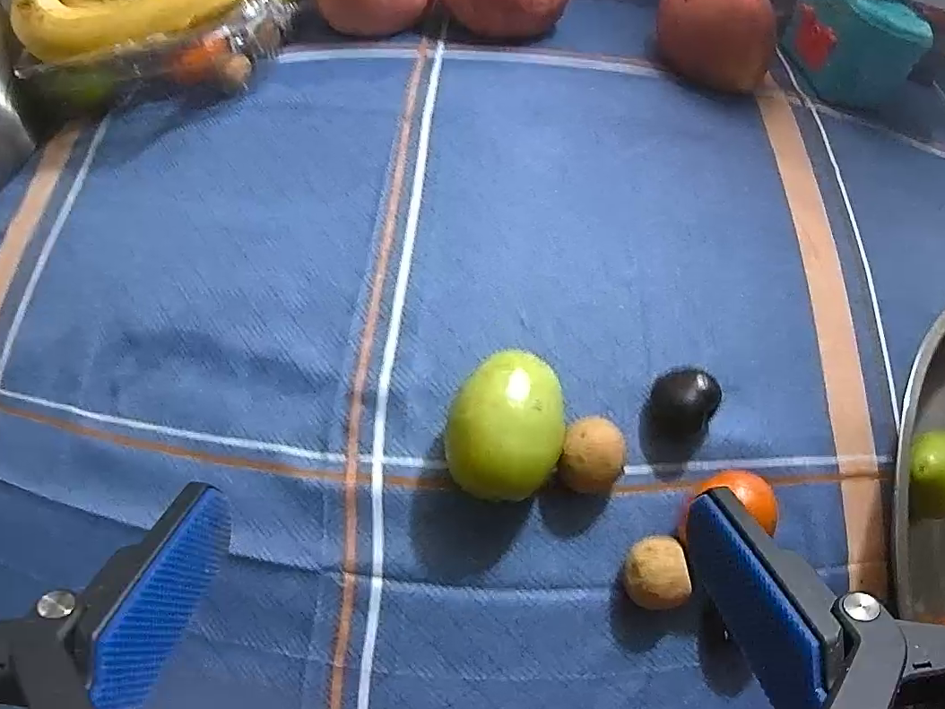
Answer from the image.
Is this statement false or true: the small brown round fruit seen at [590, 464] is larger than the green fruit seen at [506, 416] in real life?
False.

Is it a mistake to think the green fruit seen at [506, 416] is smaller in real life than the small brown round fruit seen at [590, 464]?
Yes.

